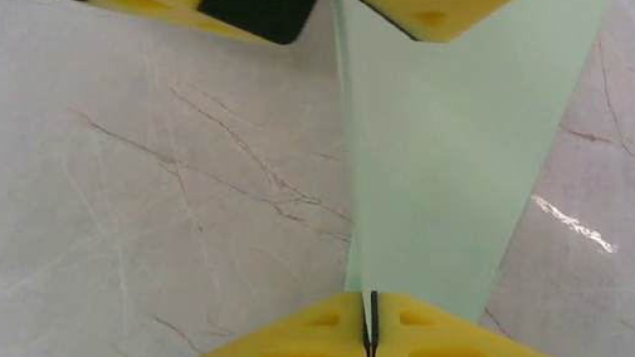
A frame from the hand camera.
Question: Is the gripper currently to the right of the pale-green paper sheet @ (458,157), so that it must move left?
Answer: No

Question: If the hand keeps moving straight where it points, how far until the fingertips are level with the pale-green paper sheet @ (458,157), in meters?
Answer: 0.049 meters

